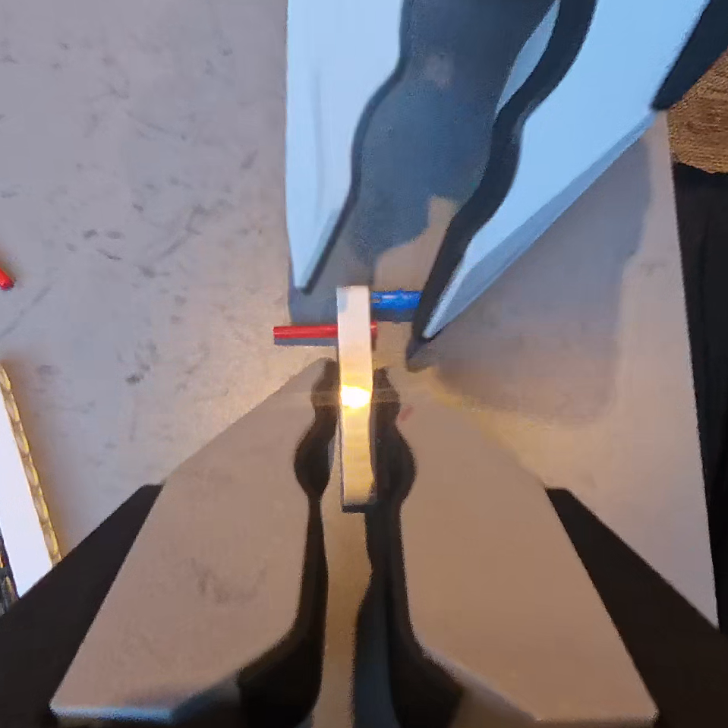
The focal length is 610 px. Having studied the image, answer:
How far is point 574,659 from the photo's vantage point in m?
0.066

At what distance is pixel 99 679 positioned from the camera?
63mm

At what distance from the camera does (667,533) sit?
0.150m

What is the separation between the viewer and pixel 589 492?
15.2 cm

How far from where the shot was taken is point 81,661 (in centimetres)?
6.5

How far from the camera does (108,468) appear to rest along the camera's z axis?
14.1 centimetres

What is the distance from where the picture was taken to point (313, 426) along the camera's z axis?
10.9 cm

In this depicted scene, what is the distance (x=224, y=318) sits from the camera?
0.517 feet

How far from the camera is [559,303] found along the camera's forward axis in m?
0.170
